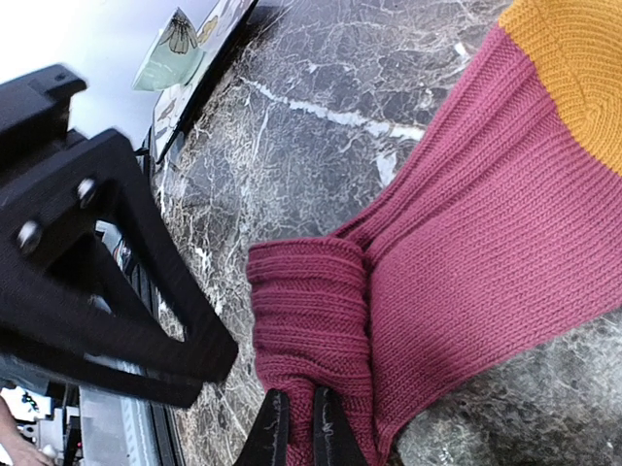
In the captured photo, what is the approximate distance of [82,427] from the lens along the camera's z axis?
18.14 inches

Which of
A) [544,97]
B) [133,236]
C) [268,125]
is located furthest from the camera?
[268,125]

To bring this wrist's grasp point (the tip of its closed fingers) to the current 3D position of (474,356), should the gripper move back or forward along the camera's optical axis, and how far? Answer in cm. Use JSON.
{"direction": "back", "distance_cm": 2.5}

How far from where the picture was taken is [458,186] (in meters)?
0.081

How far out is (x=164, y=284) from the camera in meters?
0.086

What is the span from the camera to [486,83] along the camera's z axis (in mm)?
71

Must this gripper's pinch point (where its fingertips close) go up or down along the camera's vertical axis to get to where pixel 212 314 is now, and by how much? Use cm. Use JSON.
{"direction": "up", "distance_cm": 2.9}

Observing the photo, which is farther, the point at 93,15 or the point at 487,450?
the point at 93,15

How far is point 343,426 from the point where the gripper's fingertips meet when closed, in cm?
2.6

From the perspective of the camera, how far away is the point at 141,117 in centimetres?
54.4

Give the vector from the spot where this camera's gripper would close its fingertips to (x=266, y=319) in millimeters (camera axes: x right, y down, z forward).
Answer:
(-11, -26, 2)

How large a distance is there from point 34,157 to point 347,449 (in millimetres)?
107

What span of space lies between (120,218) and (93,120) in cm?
57.0

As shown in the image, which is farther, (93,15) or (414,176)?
(93,15)

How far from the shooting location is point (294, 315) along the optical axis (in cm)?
9.2

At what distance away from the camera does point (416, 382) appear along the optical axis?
78 millimetres

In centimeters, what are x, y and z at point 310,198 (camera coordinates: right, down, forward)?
(0.4, -1.5, 14.5)

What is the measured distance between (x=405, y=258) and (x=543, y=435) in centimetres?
6.1

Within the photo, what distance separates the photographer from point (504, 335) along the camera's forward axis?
2.51 inches

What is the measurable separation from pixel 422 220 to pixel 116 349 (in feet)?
0.281

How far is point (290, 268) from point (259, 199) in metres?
0.086

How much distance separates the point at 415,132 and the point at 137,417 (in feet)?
0.963

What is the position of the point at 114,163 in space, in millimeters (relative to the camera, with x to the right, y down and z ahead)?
(-53, -20, 83)

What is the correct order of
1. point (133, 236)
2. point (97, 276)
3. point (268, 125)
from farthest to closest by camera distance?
point (268, 125) > point (97, 276) > point (133, 236)

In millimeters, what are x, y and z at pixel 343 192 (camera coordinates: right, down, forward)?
(17, -16, 131)

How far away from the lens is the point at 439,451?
2.89 inches

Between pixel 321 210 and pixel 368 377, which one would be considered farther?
pixel 321 210
